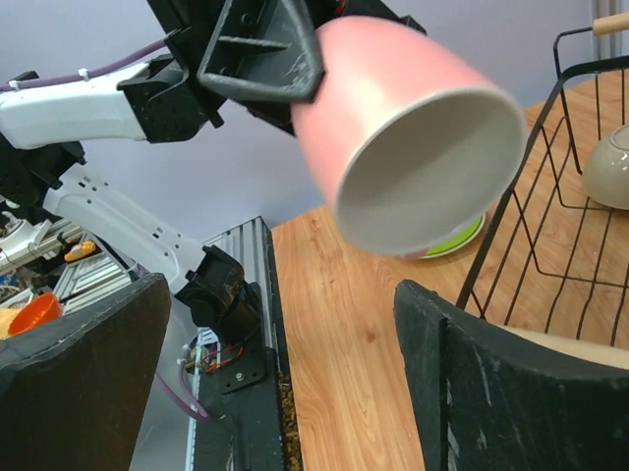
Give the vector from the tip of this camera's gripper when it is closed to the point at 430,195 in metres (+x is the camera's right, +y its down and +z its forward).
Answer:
(0.062, -0.034, 0.033)

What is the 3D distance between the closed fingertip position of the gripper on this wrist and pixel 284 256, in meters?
0.605

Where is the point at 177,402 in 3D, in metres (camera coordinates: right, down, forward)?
(-0.179, 0.218, 0.542)

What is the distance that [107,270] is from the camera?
981mm

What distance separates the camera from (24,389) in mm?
70

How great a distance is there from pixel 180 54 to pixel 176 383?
0.482 metres

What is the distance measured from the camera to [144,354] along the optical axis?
12.5 cm

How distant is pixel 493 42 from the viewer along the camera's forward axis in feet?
2.487

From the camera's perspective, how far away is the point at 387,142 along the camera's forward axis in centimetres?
16.9

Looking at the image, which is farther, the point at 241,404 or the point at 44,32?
the point at 44,32

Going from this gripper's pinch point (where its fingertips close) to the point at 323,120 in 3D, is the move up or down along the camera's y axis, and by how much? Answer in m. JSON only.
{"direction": "up", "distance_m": 0.062}

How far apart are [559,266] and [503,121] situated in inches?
16.60

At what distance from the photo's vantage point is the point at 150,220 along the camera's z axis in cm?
52.8

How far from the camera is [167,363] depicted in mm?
659

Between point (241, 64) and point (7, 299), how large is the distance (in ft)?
10.661

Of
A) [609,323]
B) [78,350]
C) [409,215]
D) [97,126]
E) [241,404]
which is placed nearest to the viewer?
[78,350]

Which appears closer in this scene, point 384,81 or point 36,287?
point 384,81

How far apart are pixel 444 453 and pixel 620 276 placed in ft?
1.550

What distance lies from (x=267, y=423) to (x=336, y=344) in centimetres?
12.9

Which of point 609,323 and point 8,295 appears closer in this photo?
point 609,323

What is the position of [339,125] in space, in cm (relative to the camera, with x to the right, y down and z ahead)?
(0.9, -4.0, 15.4)

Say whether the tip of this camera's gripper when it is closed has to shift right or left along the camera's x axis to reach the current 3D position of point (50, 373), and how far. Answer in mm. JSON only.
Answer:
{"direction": "left", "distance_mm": 38}

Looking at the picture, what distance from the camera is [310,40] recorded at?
176 millimetres

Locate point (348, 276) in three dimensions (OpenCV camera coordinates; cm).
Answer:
(5.1, 6.2, 64.6)

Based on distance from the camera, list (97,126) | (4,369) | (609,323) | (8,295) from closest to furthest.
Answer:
1. (4,369)
2. (97,126)
3. (609,323)
4. (8,295)

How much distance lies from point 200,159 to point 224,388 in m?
0.436

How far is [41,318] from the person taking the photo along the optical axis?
0.845 meters
